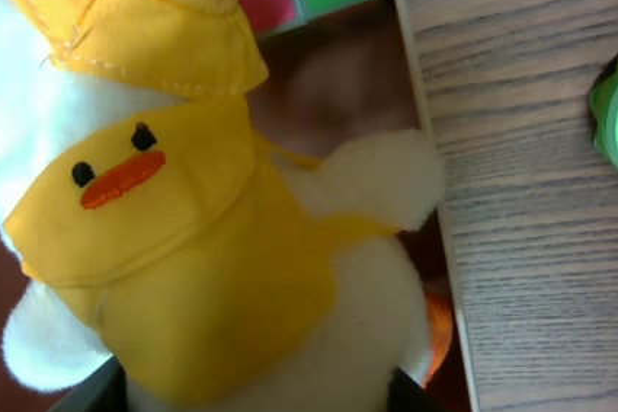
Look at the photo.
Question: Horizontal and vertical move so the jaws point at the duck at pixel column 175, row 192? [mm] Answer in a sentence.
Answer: Move 10 mm left and 44 mm up.

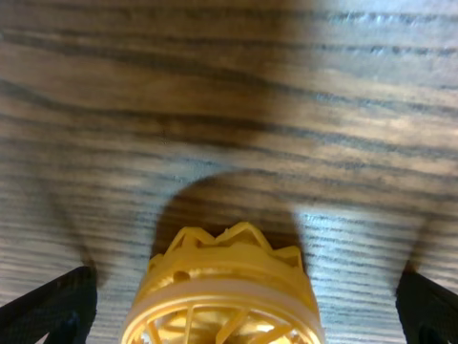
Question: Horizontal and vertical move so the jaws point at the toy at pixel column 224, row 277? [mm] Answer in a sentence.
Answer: Move 5 mm left and 21 mm up.

